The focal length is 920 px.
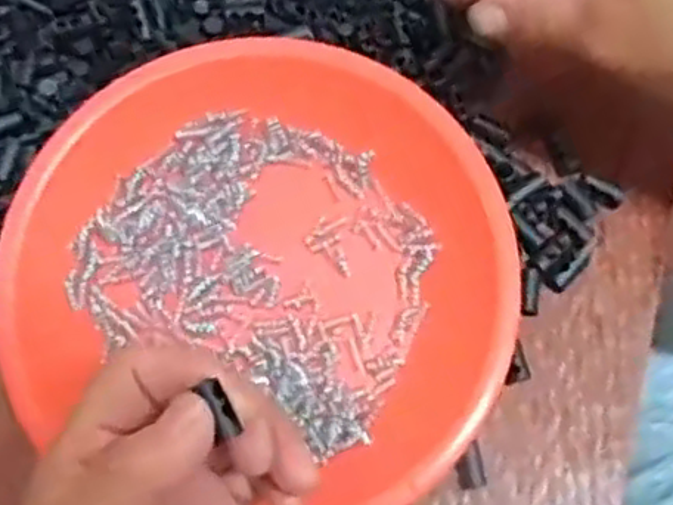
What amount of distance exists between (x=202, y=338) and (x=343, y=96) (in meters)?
0.114

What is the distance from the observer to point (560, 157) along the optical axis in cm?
38.9

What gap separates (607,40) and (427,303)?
0.405ft

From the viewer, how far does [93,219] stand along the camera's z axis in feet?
1.232

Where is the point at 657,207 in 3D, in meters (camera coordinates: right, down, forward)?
(0.135, -0.019, 0.386)

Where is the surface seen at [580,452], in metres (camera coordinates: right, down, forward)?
(0.095, 0.078, 0.361)

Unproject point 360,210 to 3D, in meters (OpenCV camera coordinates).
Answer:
(0.010, -0.017, 0.382)

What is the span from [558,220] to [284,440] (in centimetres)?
15.8

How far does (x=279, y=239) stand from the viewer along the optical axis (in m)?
0.378

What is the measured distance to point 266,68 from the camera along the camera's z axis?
38.3 centimetres

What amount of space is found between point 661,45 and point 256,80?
0.165 m

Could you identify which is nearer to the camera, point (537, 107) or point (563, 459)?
point (563, 459)

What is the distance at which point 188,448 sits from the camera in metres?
0.254

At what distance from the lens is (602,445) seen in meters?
0.362

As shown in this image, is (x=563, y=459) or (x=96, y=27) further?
(x=96, y=27)

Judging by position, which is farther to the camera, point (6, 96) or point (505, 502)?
point (6, 96)

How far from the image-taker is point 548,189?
38.6 centimetres

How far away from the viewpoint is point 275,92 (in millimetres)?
385

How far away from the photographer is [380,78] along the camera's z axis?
0.373m

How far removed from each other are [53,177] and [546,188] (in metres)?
0.202

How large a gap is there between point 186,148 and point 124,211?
37mm
